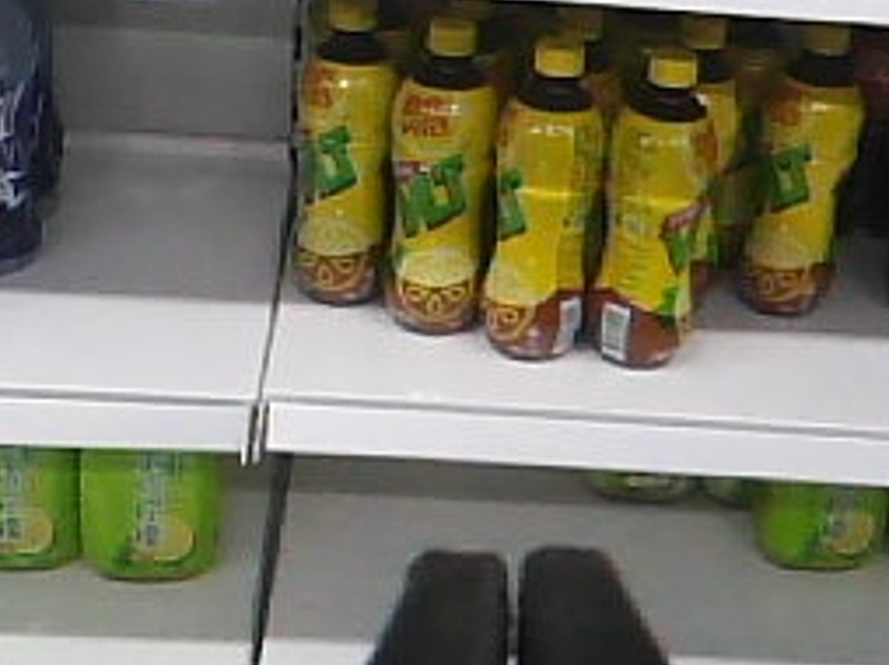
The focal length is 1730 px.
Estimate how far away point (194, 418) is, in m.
1.037
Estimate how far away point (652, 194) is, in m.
1.044
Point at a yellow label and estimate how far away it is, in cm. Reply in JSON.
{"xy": [442, 127], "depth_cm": 105.3}
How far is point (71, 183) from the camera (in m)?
1.265
